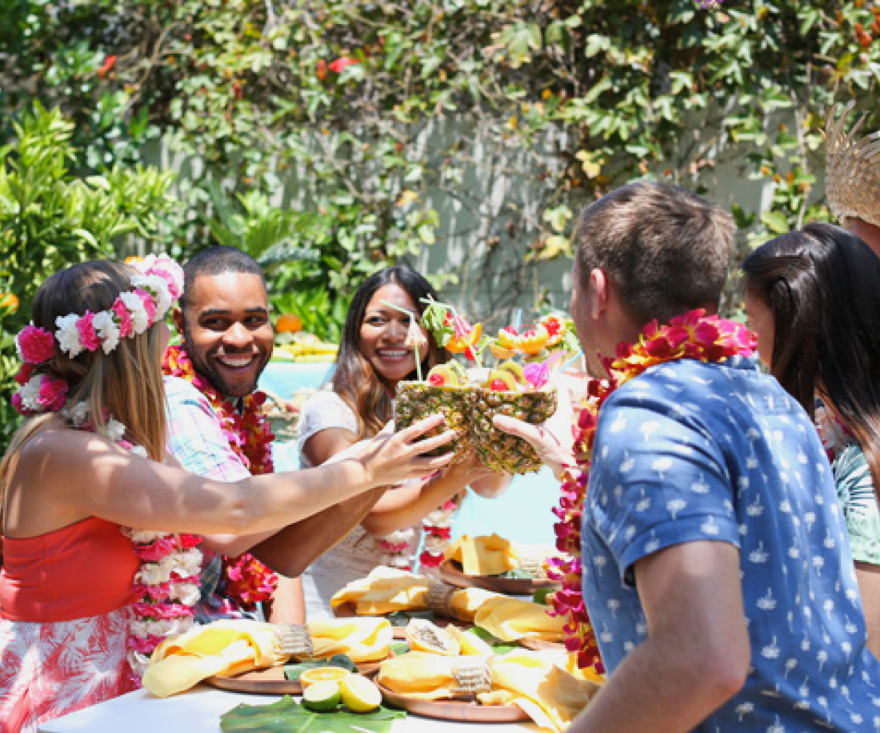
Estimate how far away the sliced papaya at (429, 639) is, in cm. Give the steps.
Opposite edges: (405, 635), (460, 644)
Real size ≈ 11.7 cm
Size in the image = √((460 - 405)² + (644 - 635)²) = 56 px
Focal length ≈ 1060 px
Distance from the camera = focal length · real size / size in the image = 1060 · 11.7 / 56 = 221.5 cm
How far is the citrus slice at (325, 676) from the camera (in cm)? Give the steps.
Opposite edges: (299, 681), (351, 671)
Real size ≈ 10.2 cm
Size in the image = √((351 - 299)² + (681 - 671)²) = 53 px
Distance from the camera = focal length · real size / size in the image = 1060 · 10.2 / 53 = 204.0 cm
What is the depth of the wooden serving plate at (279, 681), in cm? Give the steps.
Opposite edges: (205, 683), (373, 677)
Real size ≈ 32.5 cm
Size in the image = √((373 - 205)² + (683 - 677)²) = 168 px
Distance from the camera = focal length · real size / size in the image = 1060 · 32.5 / 168 = 205.1 cm
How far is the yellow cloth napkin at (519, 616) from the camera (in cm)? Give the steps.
Opposite edges: (474, 619), (563, 619)
Real size ≈ 20.4 cm
Size in the image = 563 - 474 = 89 px
Distance from the camera = focal length · real size / size in the image = 1060 · 20.4 / 89 = 243.0 cm
